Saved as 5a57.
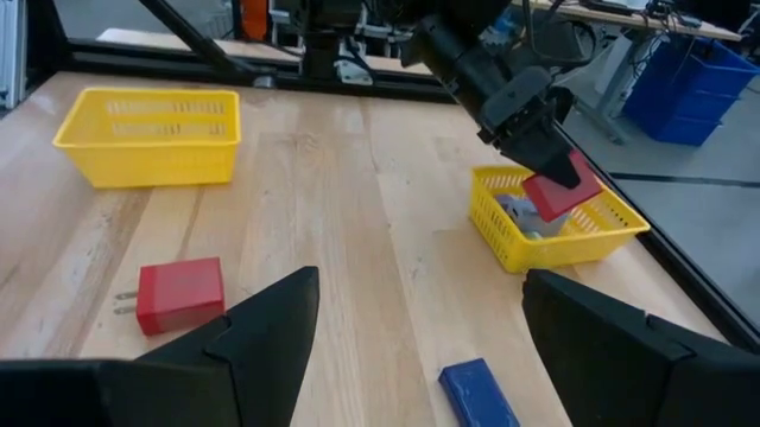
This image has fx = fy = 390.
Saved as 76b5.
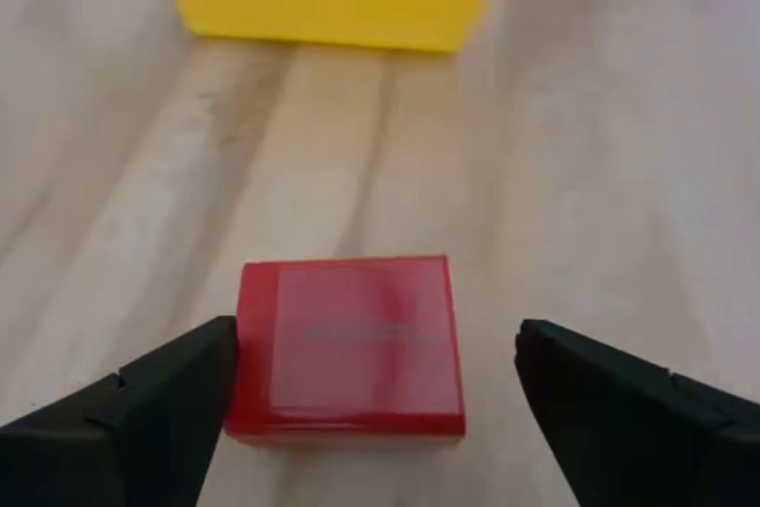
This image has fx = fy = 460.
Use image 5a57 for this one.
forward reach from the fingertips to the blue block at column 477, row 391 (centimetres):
10.7
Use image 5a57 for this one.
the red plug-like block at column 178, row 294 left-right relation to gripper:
left
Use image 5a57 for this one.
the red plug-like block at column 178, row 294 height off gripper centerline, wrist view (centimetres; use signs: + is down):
9.1
